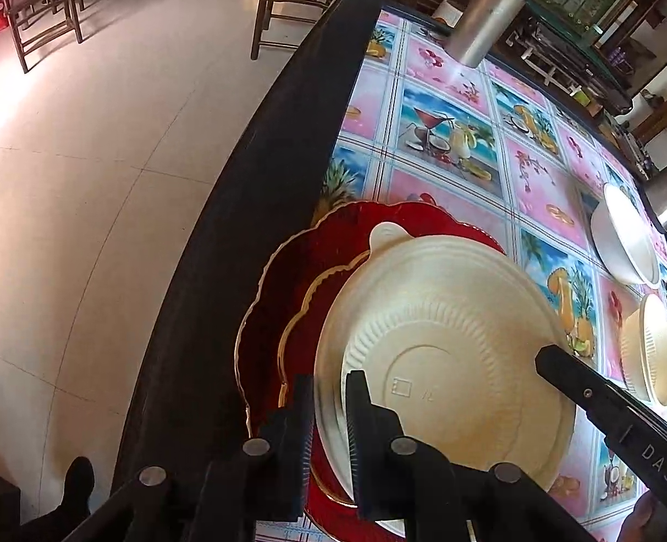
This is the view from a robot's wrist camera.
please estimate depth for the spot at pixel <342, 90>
311 mm from the camera.

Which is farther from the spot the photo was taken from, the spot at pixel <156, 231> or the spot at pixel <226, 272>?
The spot at pixel <156, 231> is the more distant one.

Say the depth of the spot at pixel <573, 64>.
That's 1279 mm.

